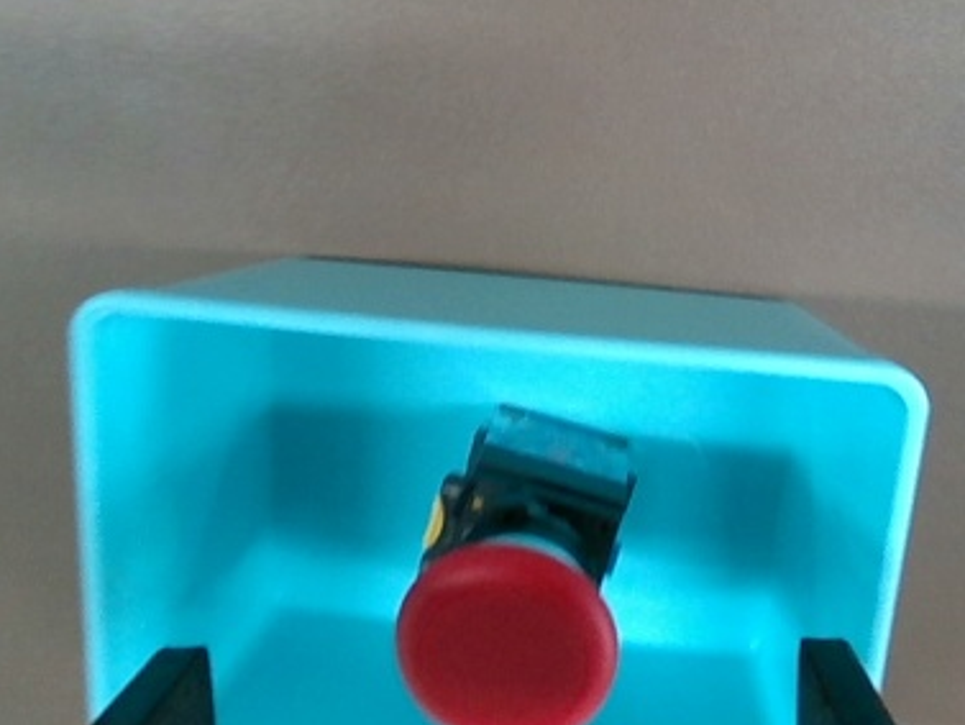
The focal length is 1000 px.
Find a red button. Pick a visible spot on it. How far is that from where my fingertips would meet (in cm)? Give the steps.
Where the fingertips would meet: pixel (511, 665), depth ≈ 16.4 cm
Red button: pixel (505, 631), depth ≈ 16.5 cm
Forward = object depth - fingertip depth = 16.5 - 16.4 = 0.1 cm
Right of the fingertips ≈ -0.1 cm
Down from the fingertips ≈ -0.5 cm
Straight-line distance = √(forward² + right² + down²) = √(0.1² + (-0.1)² + (-0.5)²) = 0.5 cm
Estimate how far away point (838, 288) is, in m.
0.228
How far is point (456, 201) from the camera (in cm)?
22.8
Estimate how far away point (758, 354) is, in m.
0.161
